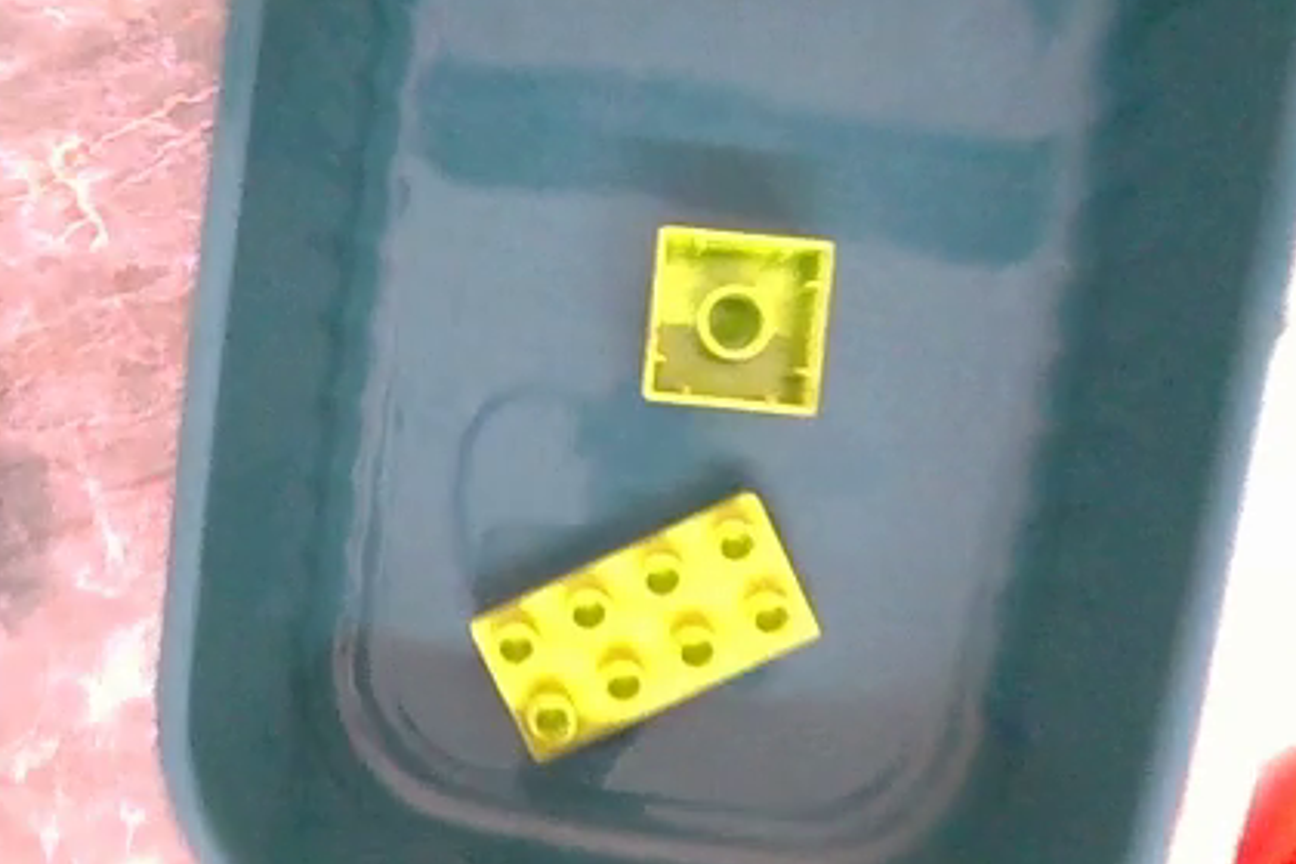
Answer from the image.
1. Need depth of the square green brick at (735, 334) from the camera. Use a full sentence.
Along the camera's viewing axis, the square green brick at (735, 334) is 22.8 centimeters out.
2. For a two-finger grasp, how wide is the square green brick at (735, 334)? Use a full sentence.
In reality, the square green brick at (735, 334) is 3.2 centimeters wide.
